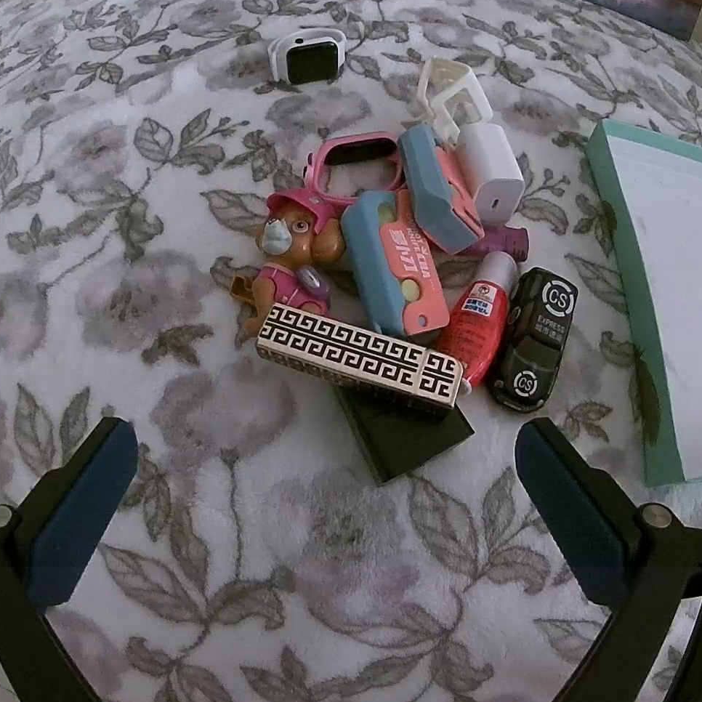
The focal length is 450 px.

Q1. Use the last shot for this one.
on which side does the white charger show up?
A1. Right.

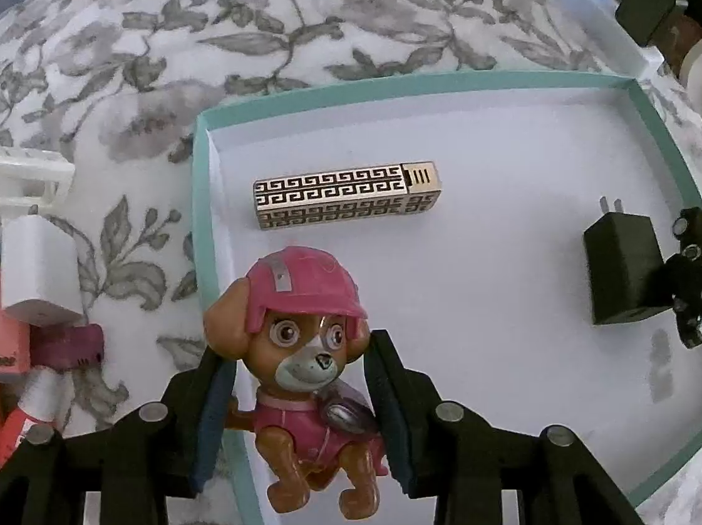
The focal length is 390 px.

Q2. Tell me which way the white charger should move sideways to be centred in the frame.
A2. Right.

